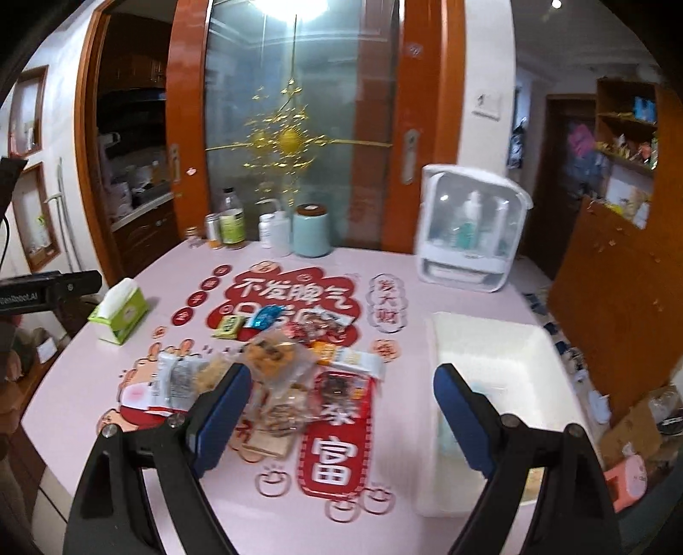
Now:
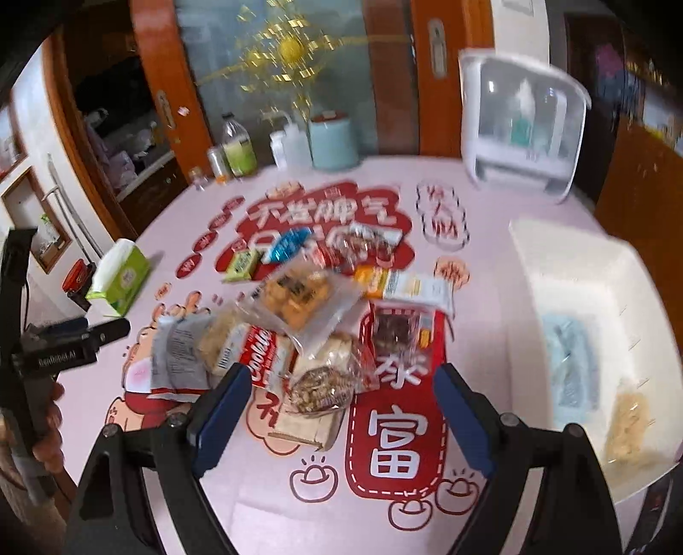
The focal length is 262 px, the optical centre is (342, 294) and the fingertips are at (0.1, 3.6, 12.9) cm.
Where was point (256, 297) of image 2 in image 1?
[240, 353]
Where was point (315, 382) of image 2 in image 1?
[280, 412]
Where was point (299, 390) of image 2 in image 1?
[269, 416]
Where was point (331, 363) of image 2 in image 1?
[291, 403]
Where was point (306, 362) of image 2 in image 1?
[274, 400]
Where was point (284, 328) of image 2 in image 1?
[260, 376]
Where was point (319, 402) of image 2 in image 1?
[283, 424]
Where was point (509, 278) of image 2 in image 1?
[425, 356]
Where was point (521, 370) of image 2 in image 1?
[427, 421]
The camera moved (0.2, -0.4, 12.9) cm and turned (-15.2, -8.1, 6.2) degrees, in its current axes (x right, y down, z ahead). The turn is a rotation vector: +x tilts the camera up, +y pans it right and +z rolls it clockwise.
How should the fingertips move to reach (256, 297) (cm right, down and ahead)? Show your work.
In image 1: (240, 353)
Lens distortion: too large to triangulate
Estimated depth: about 29.4 cm
Right of the camera: about -10.0 cm
Down from the camera: about 0.4 cm
From the fingertips = (right, down, depth) - fingertips = (-10.0, 0.4, 29.4) - (0.1, 3.6, 12.9) = (-10.1, -3.2, 16.5) cm
If I closed now, would that point be between the fingertips? no
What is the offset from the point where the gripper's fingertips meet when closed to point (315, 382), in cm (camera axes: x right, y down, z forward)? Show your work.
In image 1: (280, 412)
Lens distortion: too large to triangulate
Estimated depth: about 21.5 cm
Right of the camera: about -2.3 cm
Down from the camera: about 7.6 cm
From the fingertips = (right, down, depth) - fingertips = (-2.3, 7.6, 21.5) - (0.1, 3.6, 12.9) = (-2.4, 4.0, 8.6) cm
If I closed now, would that point be between the fingertips? no
